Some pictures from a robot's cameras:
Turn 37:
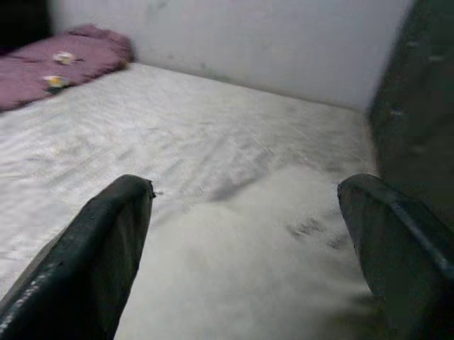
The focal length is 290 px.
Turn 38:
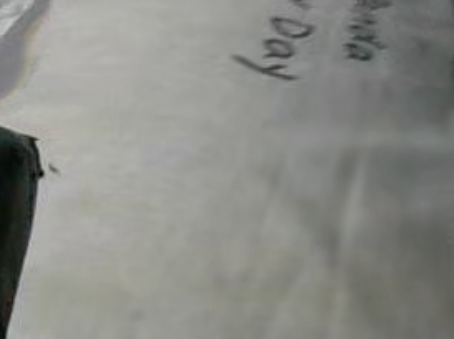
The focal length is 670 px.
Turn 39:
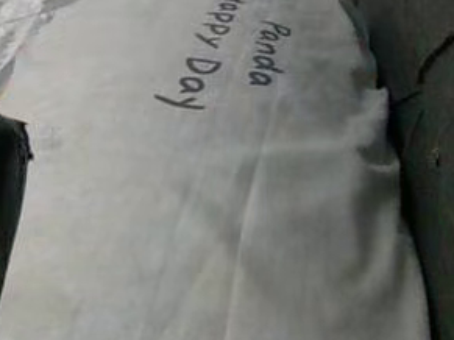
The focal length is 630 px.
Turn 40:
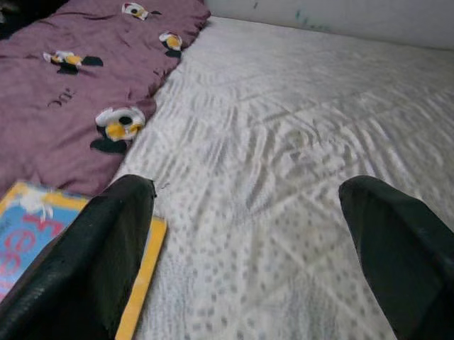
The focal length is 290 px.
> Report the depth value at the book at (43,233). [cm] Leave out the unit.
31.5
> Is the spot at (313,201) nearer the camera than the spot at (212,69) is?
Yep
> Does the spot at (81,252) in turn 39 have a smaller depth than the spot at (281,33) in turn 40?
Yep
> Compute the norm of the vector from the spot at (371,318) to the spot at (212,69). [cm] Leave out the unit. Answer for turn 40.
66.6
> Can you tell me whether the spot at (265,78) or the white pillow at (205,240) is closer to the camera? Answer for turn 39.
white pillow at (205,240)
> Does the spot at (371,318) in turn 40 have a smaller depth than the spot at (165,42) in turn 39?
Yep
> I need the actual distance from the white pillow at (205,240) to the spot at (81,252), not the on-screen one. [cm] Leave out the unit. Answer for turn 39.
5.9
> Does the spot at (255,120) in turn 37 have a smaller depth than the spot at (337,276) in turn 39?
Nope
